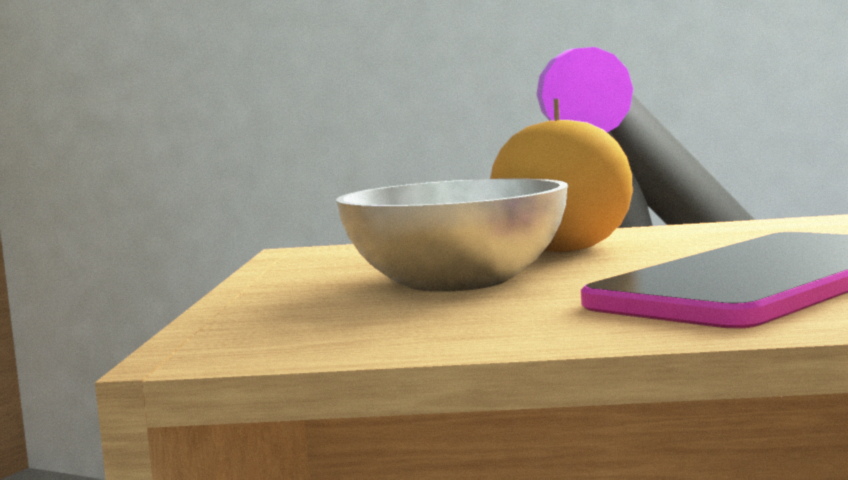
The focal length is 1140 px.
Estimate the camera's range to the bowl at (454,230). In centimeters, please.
42.1 centimetres.
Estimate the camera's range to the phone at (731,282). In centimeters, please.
38.7 centimetres.
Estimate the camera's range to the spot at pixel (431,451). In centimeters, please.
61.2 centimetres.
